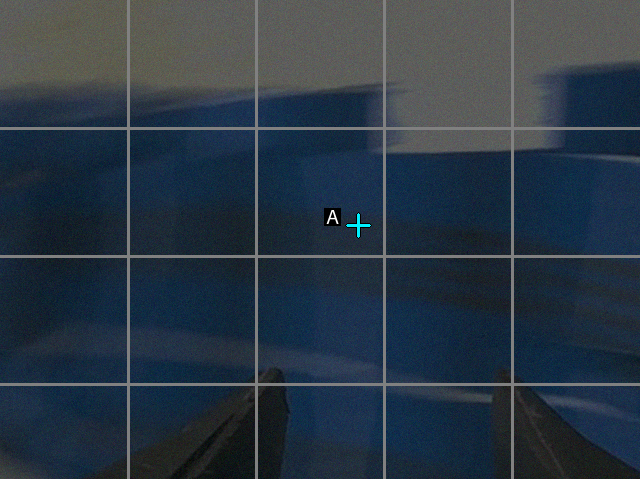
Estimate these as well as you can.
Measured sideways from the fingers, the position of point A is 1.9 centimeters left.
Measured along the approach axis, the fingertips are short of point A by 14.9 centimeters.
